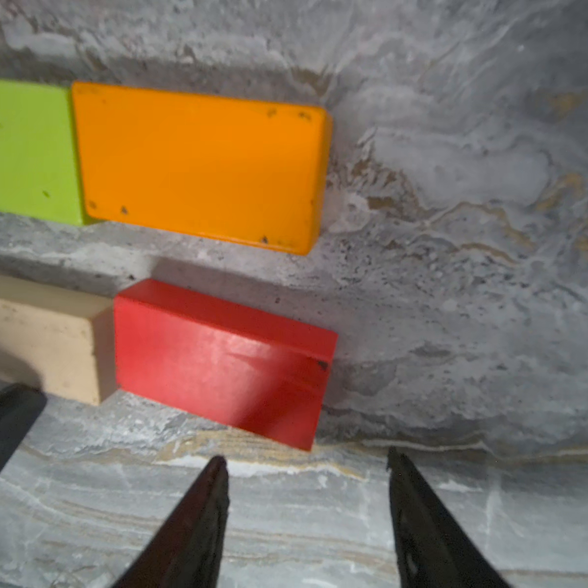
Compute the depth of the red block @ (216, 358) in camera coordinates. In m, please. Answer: about 0.087 meters
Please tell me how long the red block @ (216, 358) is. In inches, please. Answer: about 2.4 inches
